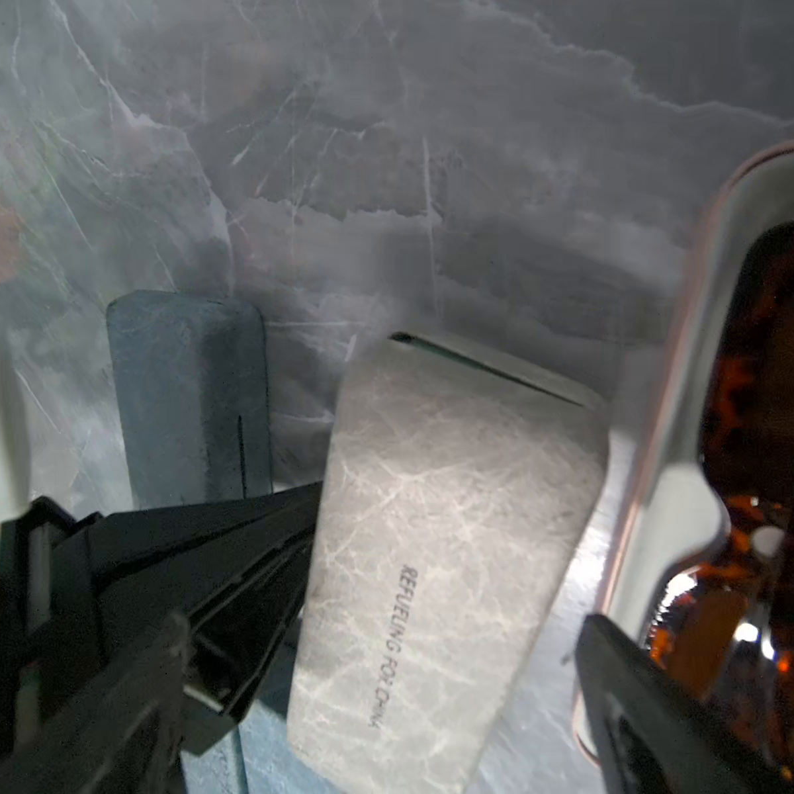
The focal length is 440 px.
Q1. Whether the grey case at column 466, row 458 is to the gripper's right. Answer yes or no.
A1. Yes

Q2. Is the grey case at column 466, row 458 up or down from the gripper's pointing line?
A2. Up

